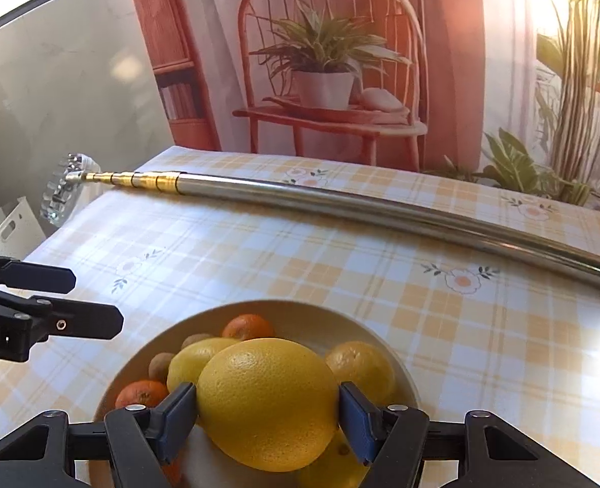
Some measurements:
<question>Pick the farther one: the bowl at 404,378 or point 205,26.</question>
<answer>point 205,26</answer>
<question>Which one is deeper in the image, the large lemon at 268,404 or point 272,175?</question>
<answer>point 272,175</answer>
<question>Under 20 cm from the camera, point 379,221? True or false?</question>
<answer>false</answer>
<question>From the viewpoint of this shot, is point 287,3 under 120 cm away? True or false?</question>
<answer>true</answer>
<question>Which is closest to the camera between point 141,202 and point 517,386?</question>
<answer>point 517,386</answer>
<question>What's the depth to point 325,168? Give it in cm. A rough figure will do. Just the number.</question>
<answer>50</answer>
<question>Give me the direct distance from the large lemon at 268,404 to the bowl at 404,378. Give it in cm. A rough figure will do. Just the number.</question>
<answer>12</answer>
